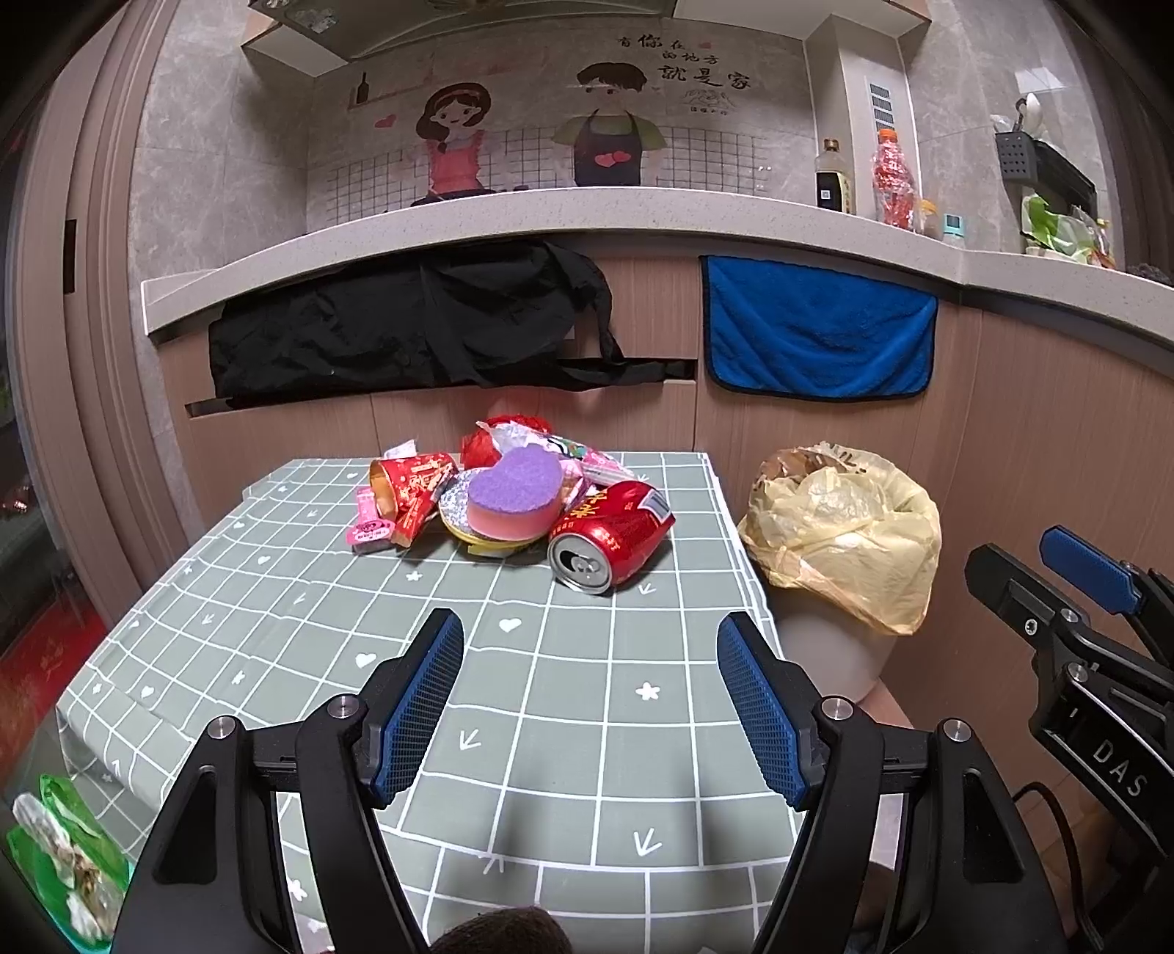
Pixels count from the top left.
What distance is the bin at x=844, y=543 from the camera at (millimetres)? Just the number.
385
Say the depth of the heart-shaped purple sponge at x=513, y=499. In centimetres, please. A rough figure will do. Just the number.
34
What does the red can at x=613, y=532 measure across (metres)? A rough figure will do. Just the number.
0.11
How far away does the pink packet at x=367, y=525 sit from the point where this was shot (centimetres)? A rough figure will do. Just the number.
40
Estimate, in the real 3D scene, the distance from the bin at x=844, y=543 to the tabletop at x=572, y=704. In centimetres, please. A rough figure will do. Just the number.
30
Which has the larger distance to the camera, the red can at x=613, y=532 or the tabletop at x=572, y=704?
red can
